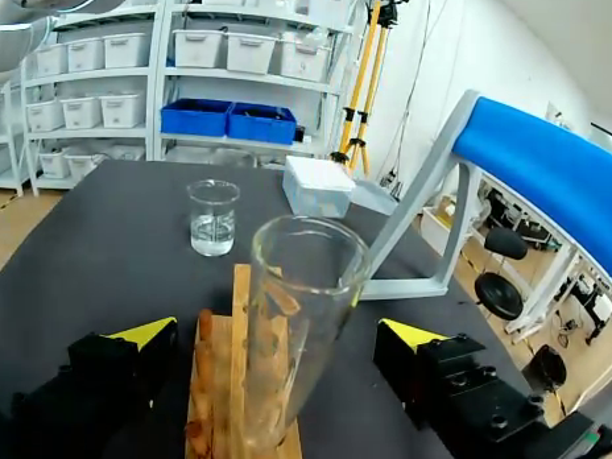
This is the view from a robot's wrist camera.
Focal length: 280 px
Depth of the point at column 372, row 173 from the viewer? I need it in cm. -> 257 cm
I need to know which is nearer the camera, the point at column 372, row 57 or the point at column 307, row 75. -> the point at column 307, row 75
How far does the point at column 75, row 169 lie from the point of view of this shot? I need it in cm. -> 147 cm
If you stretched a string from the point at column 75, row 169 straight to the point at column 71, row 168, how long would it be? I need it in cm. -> 4 cm
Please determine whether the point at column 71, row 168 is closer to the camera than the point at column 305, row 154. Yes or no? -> yes
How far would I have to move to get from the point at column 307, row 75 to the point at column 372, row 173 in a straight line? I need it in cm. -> 130 cm
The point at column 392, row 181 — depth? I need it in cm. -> 261 cm
